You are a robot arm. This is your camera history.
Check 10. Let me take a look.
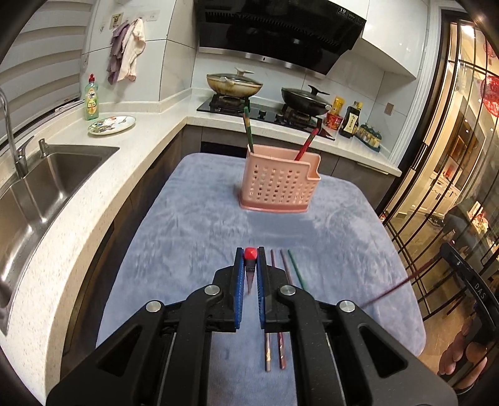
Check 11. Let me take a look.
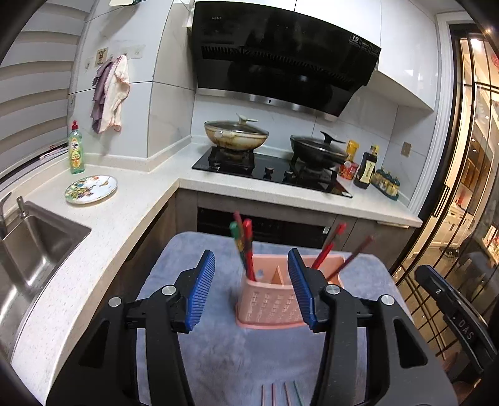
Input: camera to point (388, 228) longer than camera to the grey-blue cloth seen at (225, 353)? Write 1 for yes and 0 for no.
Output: 1
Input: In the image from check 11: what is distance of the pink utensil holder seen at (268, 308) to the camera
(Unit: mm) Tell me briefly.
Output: The camera is 281mm from the pink utensil holder seen at (268, 308).
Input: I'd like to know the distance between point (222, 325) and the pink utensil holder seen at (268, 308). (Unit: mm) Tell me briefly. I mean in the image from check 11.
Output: Estimated: 106mm.
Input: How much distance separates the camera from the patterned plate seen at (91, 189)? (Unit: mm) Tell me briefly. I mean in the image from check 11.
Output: The patterned plate seen at (91, 189) sits about 473mm away.
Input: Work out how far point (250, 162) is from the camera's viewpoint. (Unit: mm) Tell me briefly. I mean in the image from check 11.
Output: It's 950mm away.
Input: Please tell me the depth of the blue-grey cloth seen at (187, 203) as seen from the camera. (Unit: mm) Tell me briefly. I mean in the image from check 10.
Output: I'd estimate 445mm.
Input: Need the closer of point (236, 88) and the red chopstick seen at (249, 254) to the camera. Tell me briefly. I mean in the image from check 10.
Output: It looks like the red chopstick seen at (249, 254) is nearer.
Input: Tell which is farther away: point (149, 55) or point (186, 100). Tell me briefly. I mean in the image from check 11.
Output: Point (186, 100) sits farther back.
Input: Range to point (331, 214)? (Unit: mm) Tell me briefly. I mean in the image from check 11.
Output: It's about 776mm away.
